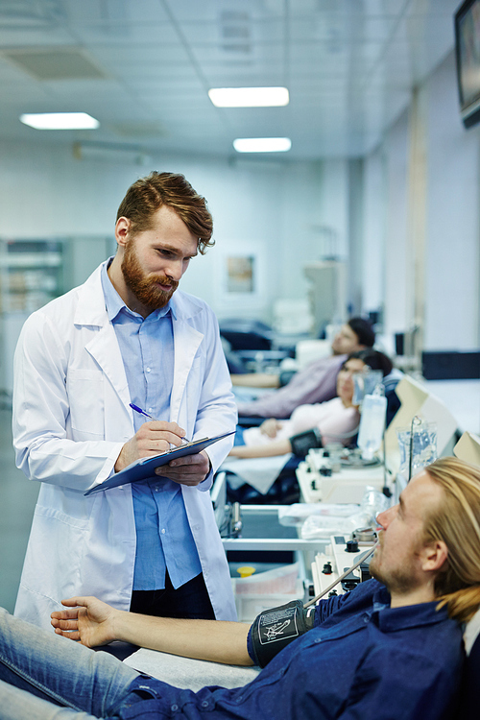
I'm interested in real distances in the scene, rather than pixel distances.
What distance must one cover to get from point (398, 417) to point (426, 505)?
1489mm

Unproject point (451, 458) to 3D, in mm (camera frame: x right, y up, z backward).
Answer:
(384, -179, -1111)

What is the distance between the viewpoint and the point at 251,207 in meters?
5.81

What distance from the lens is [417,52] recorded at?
148 inches

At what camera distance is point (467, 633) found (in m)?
0.98

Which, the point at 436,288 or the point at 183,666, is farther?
the point at 436,288

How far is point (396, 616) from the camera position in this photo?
1027mm

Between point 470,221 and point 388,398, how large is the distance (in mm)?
2143

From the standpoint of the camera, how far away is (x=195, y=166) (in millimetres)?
5121

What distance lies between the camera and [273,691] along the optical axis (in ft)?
3.69

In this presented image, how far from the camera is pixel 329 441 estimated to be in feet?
9.55

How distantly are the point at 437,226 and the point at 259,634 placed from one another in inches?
146

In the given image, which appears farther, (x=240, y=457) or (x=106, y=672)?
(x=240, y=457)

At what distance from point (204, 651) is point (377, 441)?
1.24m

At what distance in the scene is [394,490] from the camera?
6.41 ft

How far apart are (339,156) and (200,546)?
6446 mm

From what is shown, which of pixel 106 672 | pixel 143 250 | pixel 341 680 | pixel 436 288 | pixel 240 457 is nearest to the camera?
pixel 341 680

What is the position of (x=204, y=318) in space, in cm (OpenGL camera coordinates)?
(-10, 11, -168)

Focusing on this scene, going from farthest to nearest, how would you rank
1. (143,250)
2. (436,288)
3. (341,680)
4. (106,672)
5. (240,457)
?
1. (436,288)
2. (240,457)
3. (143,250)
4. (106,672)
5. (341,680)

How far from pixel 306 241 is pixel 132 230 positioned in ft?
18.5

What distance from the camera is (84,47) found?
3537 millimetres

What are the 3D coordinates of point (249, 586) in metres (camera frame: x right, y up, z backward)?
(0.03, -0.73, -1.96)

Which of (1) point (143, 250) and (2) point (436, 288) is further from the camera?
(2) point (436, 288)
